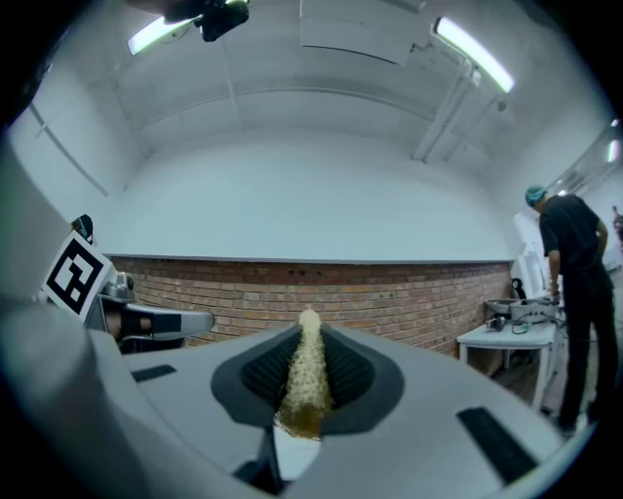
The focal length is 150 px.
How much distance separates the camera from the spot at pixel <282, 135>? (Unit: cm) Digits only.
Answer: 139.7
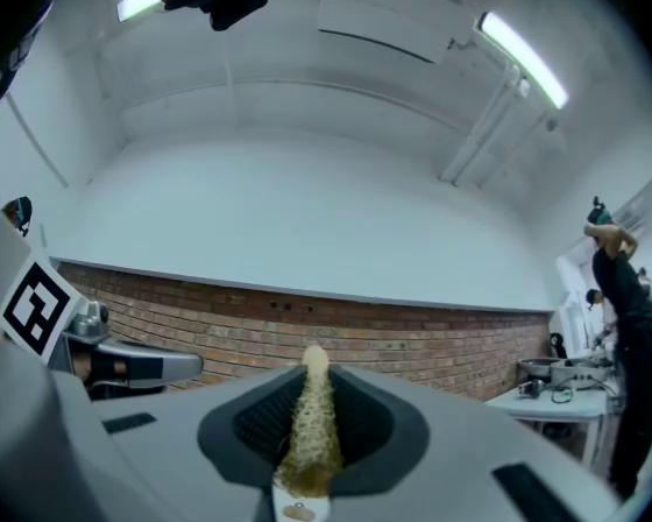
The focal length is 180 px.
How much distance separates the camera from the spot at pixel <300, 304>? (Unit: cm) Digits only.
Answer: 90.2
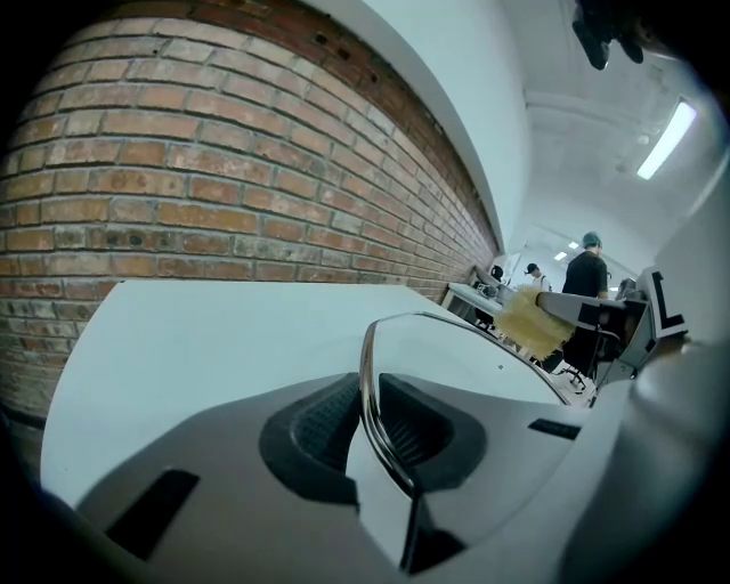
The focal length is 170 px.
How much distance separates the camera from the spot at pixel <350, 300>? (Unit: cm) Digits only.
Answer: 39.6
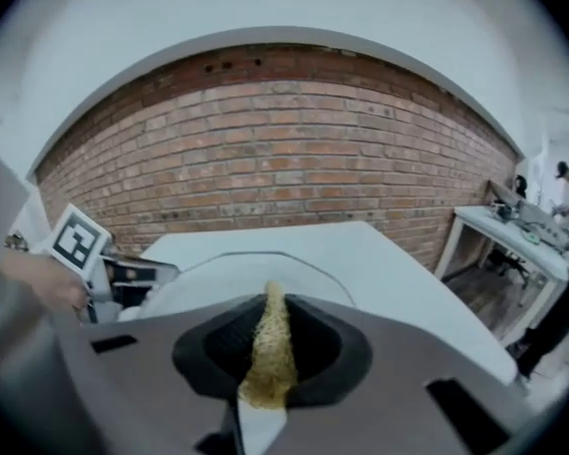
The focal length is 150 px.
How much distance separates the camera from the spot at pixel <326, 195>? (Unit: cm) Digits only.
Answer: 62.7
